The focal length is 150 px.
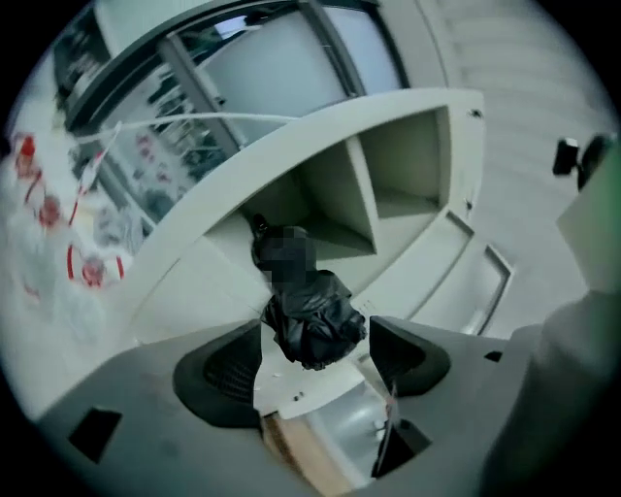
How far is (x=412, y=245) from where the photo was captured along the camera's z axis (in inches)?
10.91

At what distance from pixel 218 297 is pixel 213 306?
14 mm

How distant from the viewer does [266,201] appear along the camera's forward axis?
0.484 m

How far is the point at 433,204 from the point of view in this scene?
325 mm

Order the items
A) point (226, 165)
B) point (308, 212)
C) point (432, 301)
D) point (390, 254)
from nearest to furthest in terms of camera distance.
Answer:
point (226, 165)
point (432, 301)
point (390, 254)
point (308, 212)

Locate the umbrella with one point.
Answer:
(309, 319)

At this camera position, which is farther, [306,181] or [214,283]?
[306,181]

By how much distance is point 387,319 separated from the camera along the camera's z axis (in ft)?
0.228

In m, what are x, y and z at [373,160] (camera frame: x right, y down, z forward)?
(0.198, -0.285, 0.415)

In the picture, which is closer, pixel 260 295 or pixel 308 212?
pixel 260 295

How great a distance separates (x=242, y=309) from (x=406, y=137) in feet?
1.521

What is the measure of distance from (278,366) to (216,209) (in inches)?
12.30

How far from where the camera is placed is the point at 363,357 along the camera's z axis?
21.3cm

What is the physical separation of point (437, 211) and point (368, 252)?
0.734 ft

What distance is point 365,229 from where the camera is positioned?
0.297 meters

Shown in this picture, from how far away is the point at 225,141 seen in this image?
525mm

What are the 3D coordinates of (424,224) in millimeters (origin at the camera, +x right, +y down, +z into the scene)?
(276, -57, 306)

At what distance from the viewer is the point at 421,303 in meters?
0.229
